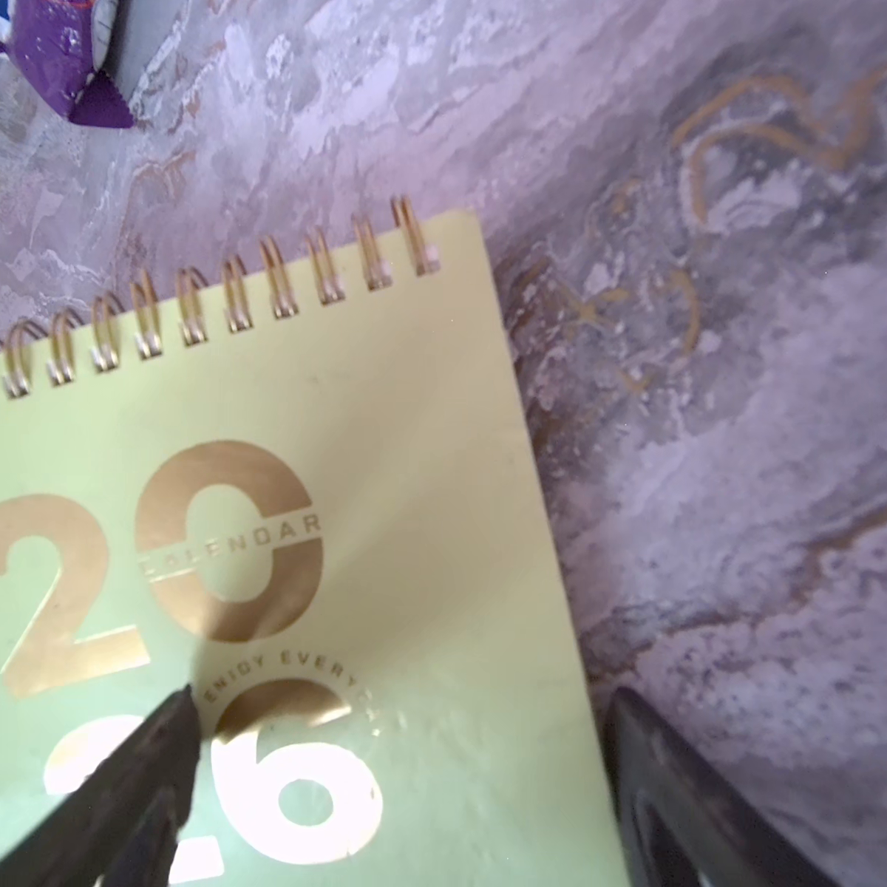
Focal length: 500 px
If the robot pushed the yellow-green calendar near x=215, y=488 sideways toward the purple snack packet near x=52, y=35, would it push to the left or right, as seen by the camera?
left
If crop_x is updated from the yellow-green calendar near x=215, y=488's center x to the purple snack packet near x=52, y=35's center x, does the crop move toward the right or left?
left
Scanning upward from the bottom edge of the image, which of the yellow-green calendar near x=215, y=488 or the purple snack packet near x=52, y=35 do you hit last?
the purple snack packet
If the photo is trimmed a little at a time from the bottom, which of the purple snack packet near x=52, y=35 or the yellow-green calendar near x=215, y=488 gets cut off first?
the yellow-green calendar
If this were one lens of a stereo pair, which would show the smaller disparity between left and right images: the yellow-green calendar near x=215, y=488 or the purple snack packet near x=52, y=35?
the purple snack packet
